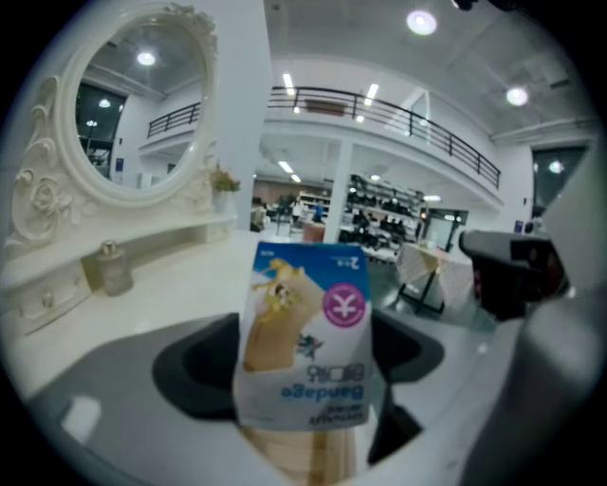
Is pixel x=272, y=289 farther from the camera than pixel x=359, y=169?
no
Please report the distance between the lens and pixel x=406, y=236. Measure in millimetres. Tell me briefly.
Approximately 2822 millimetres.
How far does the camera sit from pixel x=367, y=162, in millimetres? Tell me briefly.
3285 millimetres, roughly.
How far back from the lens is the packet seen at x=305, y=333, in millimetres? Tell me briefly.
Its depth is about 84 millimetres.
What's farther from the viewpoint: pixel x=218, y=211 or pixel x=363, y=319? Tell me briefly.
Probably pixel x=218, y=211.
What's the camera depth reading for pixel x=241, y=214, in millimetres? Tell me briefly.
I'd say 911 millimetres.
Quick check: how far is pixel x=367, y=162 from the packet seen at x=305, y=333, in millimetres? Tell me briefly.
They're about 4219 millimetres apart.
